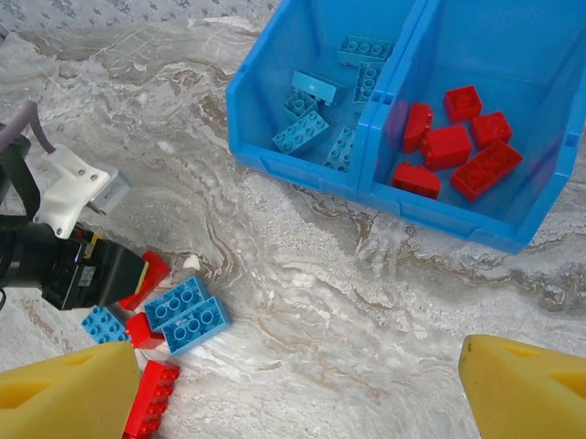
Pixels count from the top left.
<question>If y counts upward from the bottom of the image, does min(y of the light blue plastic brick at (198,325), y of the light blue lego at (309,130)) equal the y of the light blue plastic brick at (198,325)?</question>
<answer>Yes.</answer>
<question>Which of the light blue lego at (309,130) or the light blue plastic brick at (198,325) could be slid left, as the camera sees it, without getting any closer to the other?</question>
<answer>The light blue plastic brick.</answer>
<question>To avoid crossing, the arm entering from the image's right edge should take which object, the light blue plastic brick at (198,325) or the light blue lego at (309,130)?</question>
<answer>The light blue lego.</answer>
